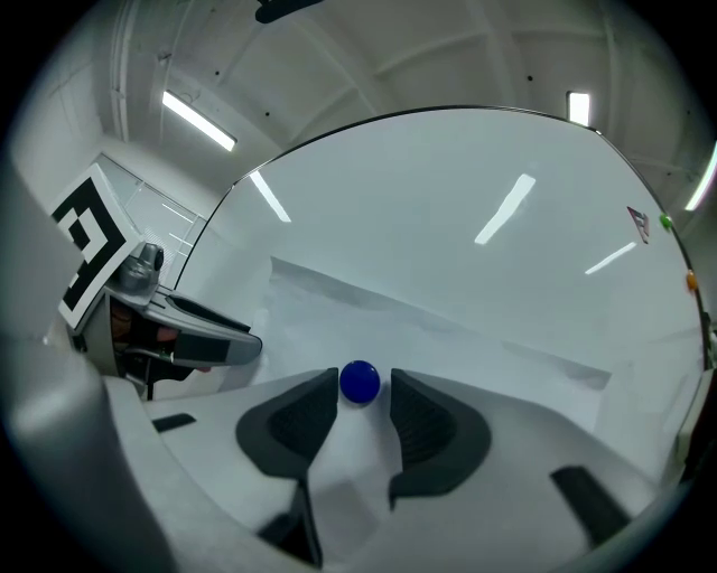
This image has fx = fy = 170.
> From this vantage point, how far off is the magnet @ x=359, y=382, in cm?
11.6 centimetres
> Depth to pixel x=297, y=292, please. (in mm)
160 millimetres
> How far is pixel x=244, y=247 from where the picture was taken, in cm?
25.4 centimetres
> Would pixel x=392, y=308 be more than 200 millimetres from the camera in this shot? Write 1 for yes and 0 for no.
0
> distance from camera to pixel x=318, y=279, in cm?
15.8 centimetres
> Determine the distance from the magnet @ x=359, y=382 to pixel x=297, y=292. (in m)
0.099 metres
